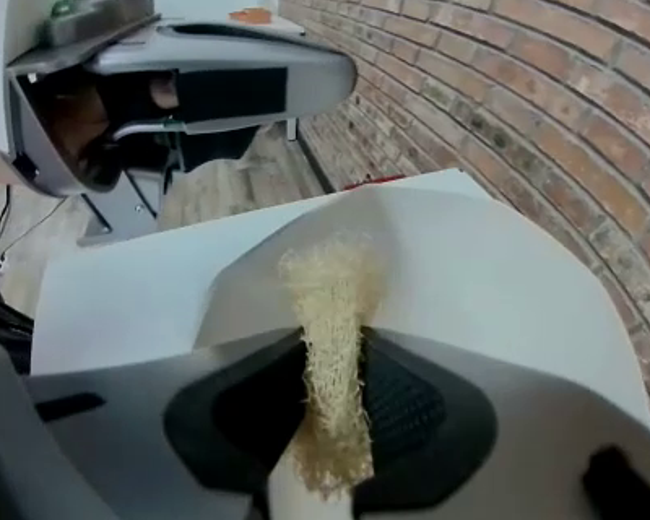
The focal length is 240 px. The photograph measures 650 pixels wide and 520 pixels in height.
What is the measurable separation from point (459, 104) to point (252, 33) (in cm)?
53.5

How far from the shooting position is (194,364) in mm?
73

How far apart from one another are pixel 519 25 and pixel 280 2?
198.8cm

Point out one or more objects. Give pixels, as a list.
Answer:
- pan (460, 262)

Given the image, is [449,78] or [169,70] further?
[449,78]

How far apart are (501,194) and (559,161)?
14.1 centimetres

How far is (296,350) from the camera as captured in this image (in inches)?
3.86

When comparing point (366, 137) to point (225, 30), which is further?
point (366, 137)

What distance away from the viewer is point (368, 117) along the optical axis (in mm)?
780

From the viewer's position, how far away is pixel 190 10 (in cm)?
118.8

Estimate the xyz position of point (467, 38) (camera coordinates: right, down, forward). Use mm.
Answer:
(302, -447, 333)

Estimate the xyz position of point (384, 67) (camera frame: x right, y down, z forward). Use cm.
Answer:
(18.6, -59.0, 60.0)

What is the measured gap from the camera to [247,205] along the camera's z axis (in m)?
1.29

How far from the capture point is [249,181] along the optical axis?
53.91 inches

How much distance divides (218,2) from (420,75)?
203.1cm

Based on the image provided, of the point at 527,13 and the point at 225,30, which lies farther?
the point at 527,13

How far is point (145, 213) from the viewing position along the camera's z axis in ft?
0.42

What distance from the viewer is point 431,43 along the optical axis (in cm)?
41.5
